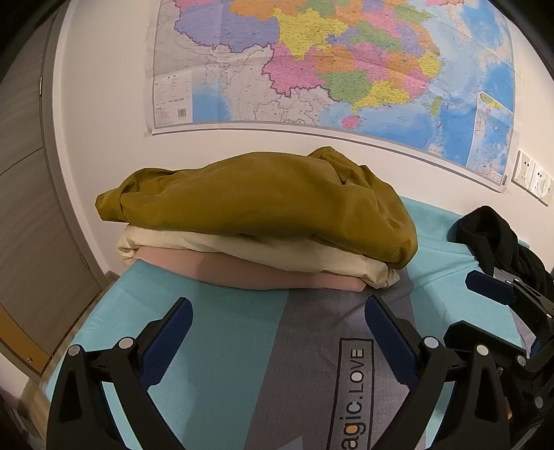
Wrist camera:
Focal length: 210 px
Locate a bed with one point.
column 214, row 332
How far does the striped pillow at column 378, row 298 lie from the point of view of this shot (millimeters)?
No striped pillow visible.
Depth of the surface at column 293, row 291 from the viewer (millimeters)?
Roughly 256 mm.
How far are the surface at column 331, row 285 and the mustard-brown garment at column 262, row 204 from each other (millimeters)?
Roughly 127 mm.
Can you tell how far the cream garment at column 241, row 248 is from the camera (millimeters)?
Roughly 234 mm.
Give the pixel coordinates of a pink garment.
column 262, row 273
